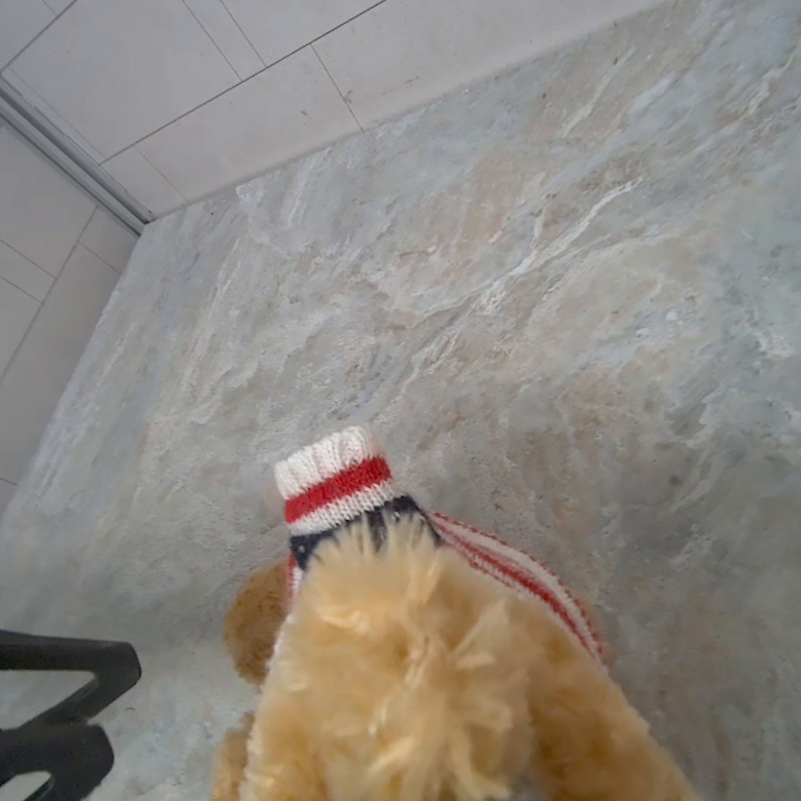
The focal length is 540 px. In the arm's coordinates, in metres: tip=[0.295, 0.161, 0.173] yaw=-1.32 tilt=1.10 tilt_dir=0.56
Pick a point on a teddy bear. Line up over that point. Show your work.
Teddy bear: at (430, 759)
Going straight down, the gripper lands at: (627, 797)
Offset right in the image ≈ 0.016 m (measured in the arm's xy plane; from this camera angle, the point appears left of the landing spot)
Offset up in the image ≈ 0.000 m
Image right, in the arm's axes = (cos(yaw), sin(yaw)) = (cos(-1.32), sin(-1.32)) = (0.248, -0.969)
Image up, in the arm's axes = (-sin(yaw), cos(yaw)) = (0.969, 0.248)
Move = offset right × image right + offset up × image up = 0.016 × (0.248, -0.969) + 0.000 × (0.969, 0.248) = (0.004, -0.016) m
Goal = tip + move = (0.295, 0.161) + (0.004, -0.016) = (0.299, 0.145) m
Length of the move = √(0.004² + (-0.016)²) = 0.016 m
Lined up before the move (within 0.02 m)? 0.016 < 0.02, so yes
